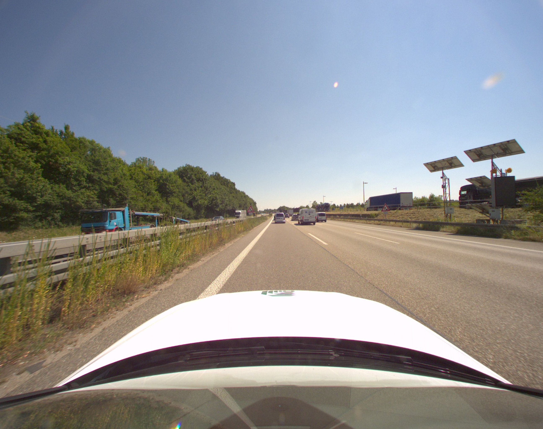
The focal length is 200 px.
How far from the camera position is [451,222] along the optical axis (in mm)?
15891

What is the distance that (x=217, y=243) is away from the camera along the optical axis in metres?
10.3

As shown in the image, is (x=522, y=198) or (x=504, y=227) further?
(x=522, y=198)

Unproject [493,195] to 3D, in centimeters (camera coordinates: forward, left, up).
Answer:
(1431, -1535, 122)

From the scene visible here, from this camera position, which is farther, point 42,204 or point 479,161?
point 42,204

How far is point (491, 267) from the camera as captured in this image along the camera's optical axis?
5.60m

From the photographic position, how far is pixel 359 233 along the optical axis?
51.7 feet

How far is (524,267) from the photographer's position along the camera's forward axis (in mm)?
5502

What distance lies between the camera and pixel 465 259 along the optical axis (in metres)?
6.59

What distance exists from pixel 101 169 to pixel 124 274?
37.1 meters

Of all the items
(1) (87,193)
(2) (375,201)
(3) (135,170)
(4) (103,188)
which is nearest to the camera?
(1) (87,193)

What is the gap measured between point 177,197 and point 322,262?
58.0 metres

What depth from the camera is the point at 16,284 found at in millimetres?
2671

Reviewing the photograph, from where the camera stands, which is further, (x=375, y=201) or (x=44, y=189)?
(x=375, y=201)

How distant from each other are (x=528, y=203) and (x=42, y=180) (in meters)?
45.6

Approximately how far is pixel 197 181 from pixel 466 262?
75314 mm

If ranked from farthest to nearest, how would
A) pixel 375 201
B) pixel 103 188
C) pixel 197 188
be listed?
pixel 197 188 → pixel 375 201 → pixel 103 188

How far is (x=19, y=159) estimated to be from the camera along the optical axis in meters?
21.1

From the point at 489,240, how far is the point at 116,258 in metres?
16.4

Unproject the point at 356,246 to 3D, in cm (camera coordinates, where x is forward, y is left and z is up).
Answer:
(944, -377, -153)

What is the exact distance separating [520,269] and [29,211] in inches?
1474

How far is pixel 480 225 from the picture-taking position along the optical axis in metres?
13.7

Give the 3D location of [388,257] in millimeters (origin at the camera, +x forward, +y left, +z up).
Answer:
(7103, -3954, -1509)
